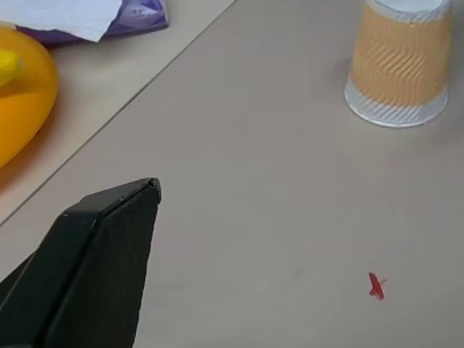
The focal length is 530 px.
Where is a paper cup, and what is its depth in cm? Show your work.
Location: (400, 63)
Opposite edges: (357, 38), (448, 57)
Span in the image = sqrt((448 - 357)^2 + (57 - 38)^2) = 93 px
Physical span ≈ 5.8 cm
Distance = focal length * physical span / span in the image = 530 * 5.8 / 93 = 33.1 cm
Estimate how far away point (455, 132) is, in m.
0.35
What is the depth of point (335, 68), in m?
0.40
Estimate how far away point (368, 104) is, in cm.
35.0
